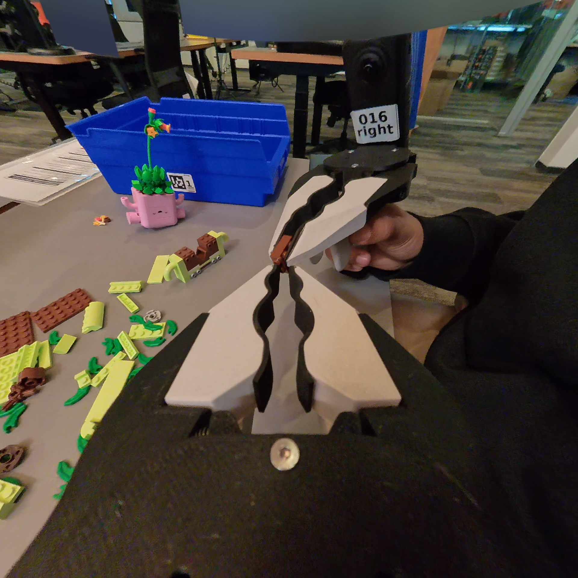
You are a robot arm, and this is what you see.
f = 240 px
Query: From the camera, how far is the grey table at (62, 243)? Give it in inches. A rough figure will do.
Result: I'd say 13 inches.
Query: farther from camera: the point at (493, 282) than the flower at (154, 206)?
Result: no
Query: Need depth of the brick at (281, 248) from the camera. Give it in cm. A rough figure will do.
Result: Estimated at 15 centimetres.
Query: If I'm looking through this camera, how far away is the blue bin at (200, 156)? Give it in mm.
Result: 345 millimetres or so.
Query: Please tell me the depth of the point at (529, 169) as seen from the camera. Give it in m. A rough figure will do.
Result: It's 2.22 metres away.
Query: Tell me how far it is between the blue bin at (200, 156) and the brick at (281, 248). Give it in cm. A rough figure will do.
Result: Around 28 centimetres, point to point.
